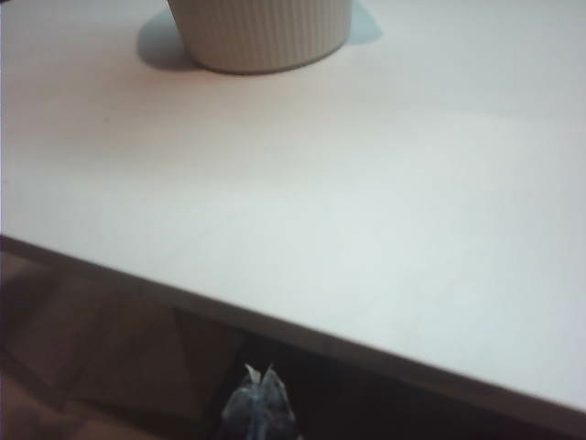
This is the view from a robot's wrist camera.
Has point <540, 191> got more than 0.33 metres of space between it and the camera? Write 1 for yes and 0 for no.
0
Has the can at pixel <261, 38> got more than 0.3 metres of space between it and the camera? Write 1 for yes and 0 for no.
1
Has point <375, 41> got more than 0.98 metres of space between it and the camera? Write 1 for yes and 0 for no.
0
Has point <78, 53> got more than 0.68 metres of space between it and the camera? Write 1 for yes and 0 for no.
0
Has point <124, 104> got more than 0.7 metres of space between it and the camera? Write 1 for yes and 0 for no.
0
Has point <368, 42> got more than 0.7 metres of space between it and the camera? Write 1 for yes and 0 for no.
0
